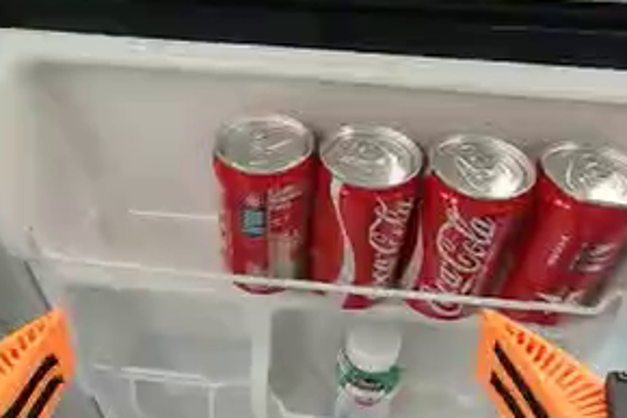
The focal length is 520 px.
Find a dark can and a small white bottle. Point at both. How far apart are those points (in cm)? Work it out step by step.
Dark can: at (595, 191), depth ~ 25.5 cm
Small white bottle: at (370, 375), depth ~ 38.9 cm
Difference across the image ~ 15.8 cm
Depth difference = 38.9 - 25.5 = 13.4 cm
Straight-line distance = sqrt(difference across the image**2 + depth difference**2) = sqrt(15.8**2 + 13.4**2) = 20.7 cm
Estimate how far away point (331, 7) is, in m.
0.26
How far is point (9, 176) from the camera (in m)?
0.29
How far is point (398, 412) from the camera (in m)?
0.43
